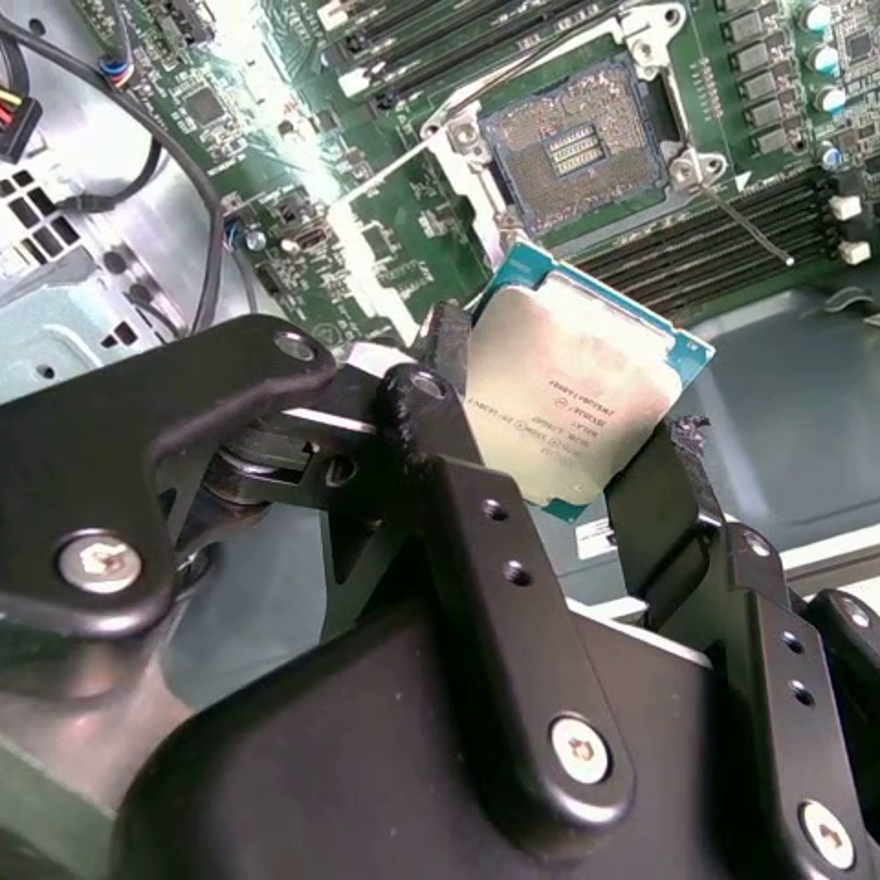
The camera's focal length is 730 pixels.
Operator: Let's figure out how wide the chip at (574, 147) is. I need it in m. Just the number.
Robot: 0.06
